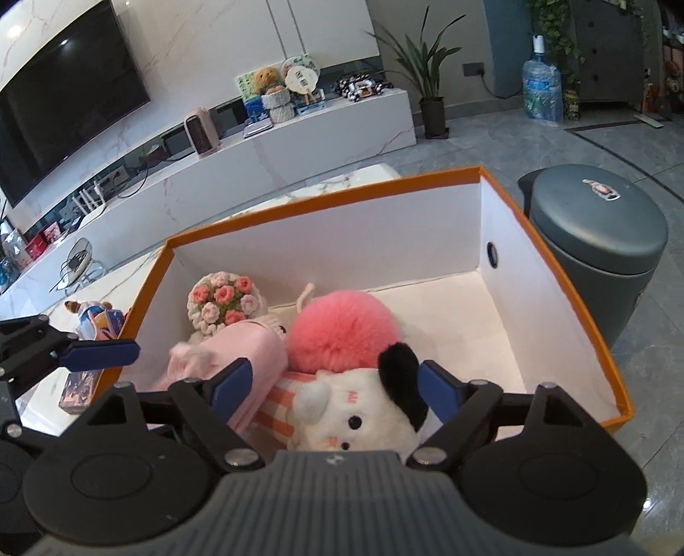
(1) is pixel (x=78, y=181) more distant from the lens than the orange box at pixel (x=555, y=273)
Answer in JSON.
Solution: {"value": true}
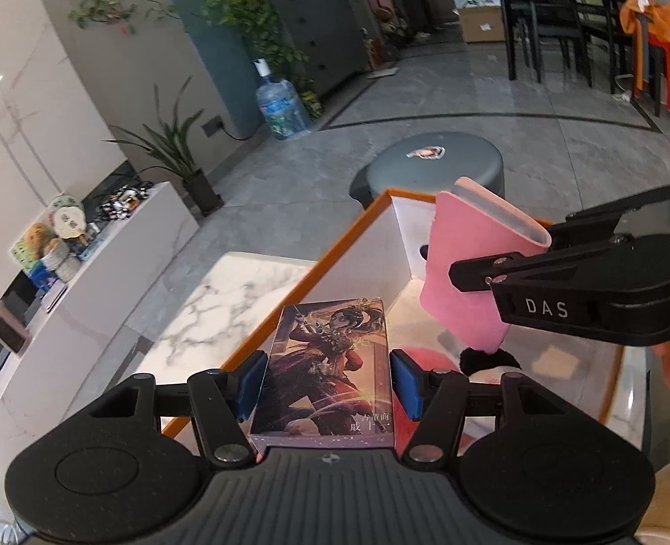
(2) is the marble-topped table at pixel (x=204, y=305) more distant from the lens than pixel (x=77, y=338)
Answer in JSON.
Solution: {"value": false}
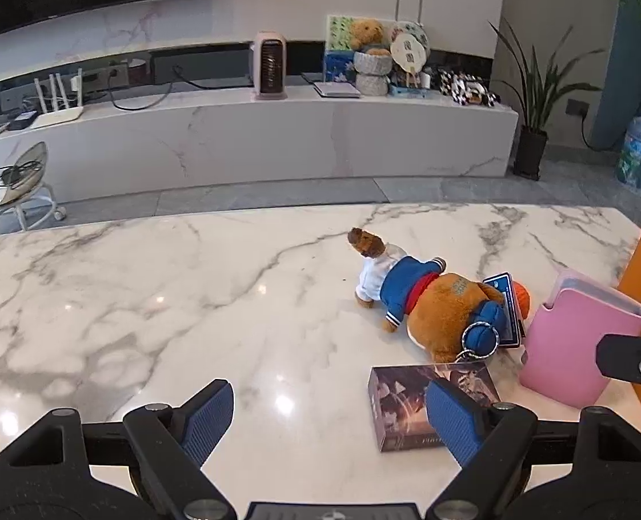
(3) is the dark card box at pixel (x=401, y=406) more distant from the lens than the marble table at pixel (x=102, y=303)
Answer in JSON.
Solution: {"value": false}
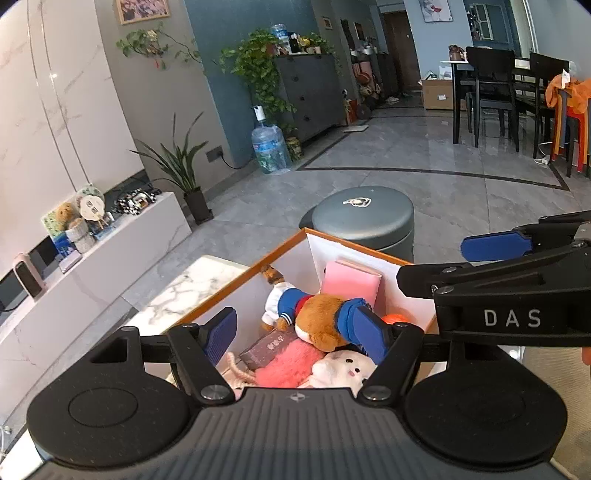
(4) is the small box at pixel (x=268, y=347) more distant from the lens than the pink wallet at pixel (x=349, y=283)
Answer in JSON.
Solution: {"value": false}
